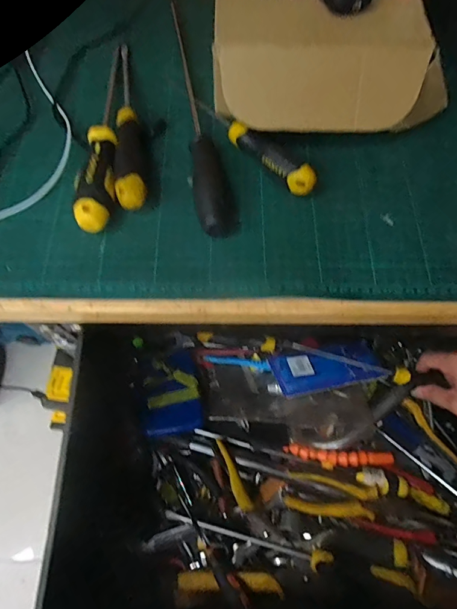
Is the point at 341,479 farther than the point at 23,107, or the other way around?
the point at 341,479

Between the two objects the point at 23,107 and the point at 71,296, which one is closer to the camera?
the point at 71,296

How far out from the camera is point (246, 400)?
0.550 meters

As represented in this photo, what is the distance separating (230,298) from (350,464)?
0.299 metres

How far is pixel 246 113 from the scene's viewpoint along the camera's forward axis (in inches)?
14.25

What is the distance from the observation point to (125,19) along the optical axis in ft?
1.523

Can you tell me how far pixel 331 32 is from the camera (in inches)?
13.94

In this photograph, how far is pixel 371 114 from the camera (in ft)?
1.181

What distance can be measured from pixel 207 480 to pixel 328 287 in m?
0.324

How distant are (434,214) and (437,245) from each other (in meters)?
0.038

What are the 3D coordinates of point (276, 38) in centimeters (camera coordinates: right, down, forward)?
(4.4, -24.6, 35.0)

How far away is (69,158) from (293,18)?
0.844ft

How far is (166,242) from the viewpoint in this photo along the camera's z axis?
354 mm

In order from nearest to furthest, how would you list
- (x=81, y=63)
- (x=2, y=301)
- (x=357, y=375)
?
(x=2, y=301), (x=81, y=63), (x=357, y=375)

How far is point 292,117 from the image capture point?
36.4cm

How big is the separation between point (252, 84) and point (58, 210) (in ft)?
0.715

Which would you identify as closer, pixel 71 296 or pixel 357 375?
pixel 71 296

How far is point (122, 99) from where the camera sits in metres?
0.403

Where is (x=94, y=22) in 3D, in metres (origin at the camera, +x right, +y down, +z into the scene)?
(-0.163, -0.344, 0.461)

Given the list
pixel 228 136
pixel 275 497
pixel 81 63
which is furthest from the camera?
pixel 275 497

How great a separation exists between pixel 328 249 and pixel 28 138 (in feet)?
1.059

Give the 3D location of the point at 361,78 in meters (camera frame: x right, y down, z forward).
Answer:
(0.125, -0.212, 0.355)

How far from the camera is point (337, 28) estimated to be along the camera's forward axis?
35.7 cm
